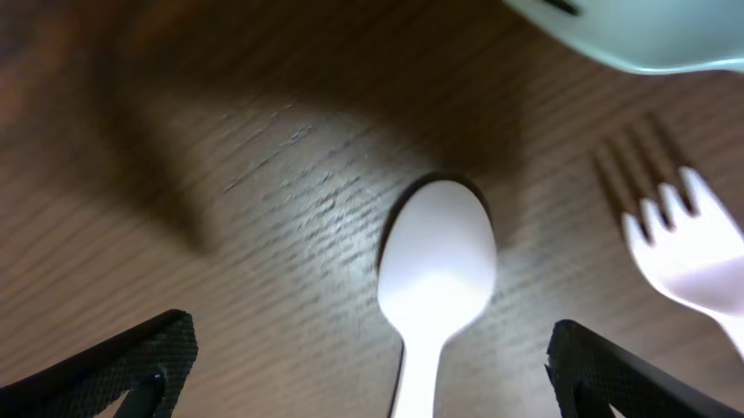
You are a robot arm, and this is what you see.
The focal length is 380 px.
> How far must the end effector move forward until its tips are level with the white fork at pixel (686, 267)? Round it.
Approximately 0.02m.
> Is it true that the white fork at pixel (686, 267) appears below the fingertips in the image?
No.
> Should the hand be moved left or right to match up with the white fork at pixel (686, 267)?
Right.
